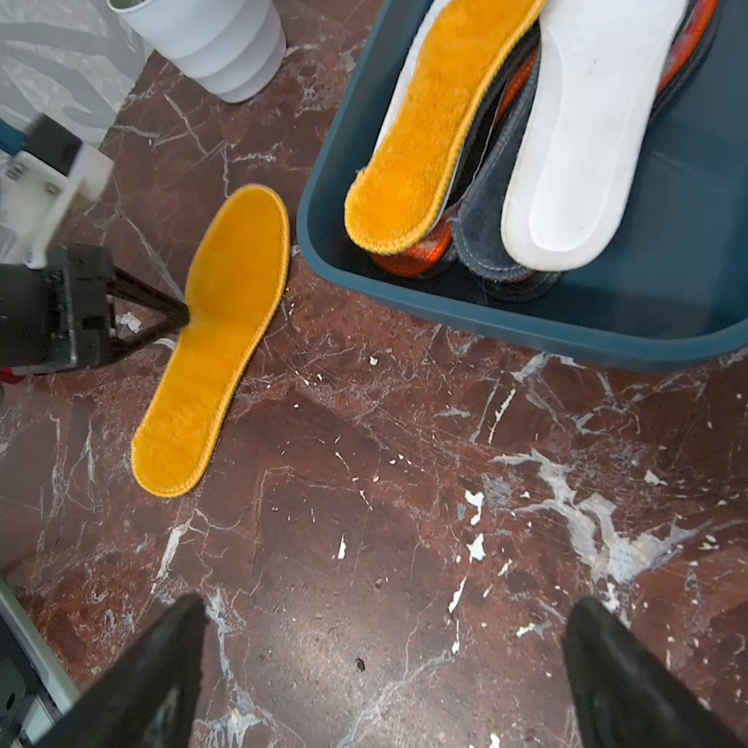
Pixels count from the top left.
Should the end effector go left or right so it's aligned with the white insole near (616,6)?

Right

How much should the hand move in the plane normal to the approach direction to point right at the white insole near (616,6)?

Right by 12.9 cm, then up by 13.5 cm

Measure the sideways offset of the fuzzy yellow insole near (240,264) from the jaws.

Left by 12.2 cm

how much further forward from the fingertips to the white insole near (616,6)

24.8 cm

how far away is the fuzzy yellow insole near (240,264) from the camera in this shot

38.7 cm

